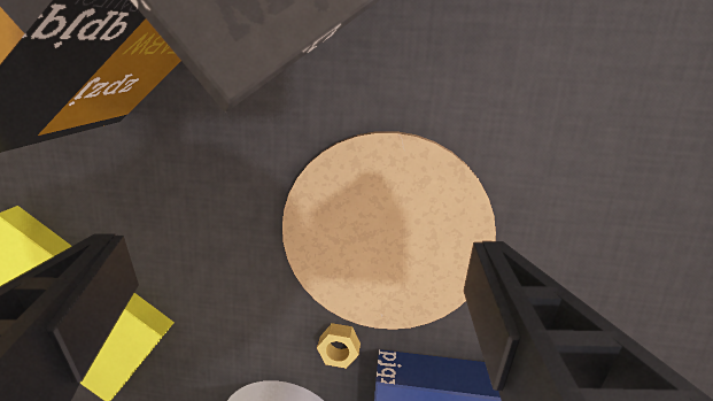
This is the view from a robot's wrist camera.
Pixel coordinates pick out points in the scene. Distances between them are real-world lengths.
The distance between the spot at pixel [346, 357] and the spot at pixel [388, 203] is 0.073 meters.
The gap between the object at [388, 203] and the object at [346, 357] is 0.005 meters.
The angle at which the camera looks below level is 70 deg.
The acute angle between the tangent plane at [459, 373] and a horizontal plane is 90 deg.
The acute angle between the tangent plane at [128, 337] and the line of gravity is 90 deg.
